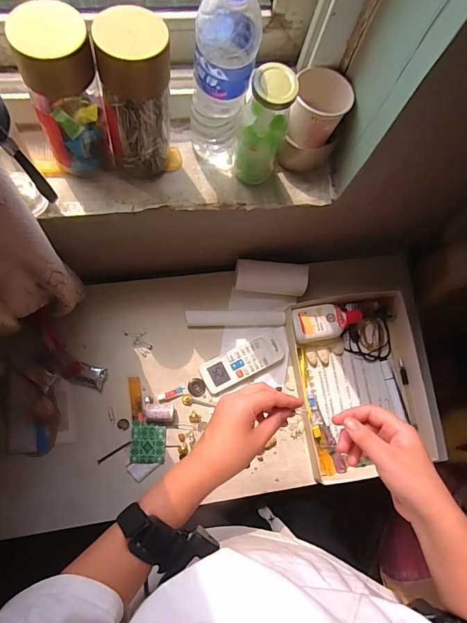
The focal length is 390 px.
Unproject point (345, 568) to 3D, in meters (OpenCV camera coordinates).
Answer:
(0.143, 0.326, 0.456)

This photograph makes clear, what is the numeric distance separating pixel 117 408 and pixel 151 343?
124 millimetres

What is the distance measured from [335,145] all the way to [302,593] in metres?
0.522

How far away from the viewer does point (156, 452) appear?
0.611m

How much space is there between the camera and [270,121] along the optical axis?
18.57 inches

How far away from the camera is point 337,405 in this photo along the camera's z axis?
0.681 m

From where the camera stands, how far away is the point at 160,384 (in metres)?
0.646

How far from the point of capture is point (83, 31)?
407mm

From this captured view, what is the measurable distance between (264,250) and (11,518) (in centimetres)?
60.1

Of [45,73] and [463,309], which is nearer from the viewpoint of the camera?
[45,73]

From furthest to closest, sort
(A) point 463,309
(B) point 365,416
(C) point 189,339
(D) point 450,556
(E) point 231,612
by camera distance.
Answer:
(A) point 463,309 → (C) point 189,339 → (B) point 365,416 → (D) point 450,556 → (E) point 231,612

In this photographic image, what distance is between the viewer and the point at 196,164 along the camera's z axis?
1.818 ft

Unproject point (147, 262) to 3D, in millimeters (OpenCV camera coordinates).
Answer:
(-154, -81, 705)

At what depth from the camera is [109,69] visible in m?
0.418

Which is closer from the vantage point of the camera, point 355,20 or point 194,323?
point 355,20

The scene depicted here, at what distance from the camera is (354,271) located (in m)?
0.846

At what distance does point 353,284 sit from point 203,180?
0.435 metres

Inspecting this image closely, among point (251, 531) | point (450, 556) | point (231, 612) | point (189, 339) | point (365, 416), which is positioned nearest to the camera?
point (231, 612)

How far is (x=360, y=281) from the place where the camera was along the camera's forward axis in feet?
2.764

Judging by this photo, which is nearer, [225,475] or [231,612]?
[231,612]

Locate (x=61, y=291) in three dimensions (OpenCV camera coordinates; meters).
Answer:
(-0.215, -0.023, 0.488)

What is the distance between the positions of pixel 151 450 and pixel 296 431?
0.250 metres

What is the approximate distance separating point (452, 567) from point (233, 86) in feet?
1.666
